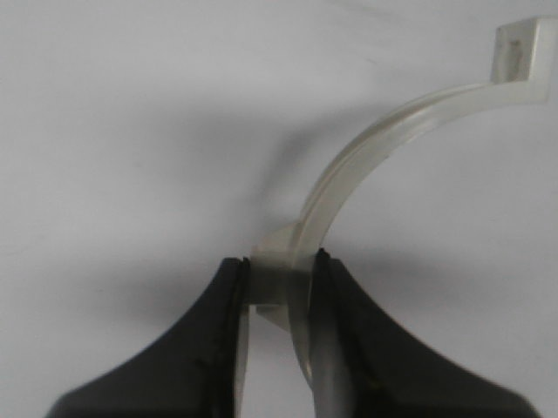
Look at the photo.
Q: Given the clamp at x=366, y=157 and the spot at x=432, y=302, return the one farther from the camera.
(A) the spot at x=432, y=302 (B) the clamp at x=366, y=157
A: A
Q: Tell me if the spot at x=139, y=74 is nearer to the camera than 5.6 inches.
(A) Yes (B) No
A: B
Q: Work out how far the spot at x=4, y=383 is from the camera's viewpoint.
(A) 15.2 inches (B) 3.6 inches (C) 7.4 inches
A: C
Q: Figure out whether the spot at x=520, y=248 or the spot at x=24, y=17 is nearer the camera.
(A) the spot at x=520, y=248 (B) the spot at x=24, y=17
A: B
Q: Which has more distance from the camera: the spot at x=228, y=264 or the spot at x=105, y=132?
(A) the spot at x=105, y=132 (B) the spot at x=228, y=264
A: A
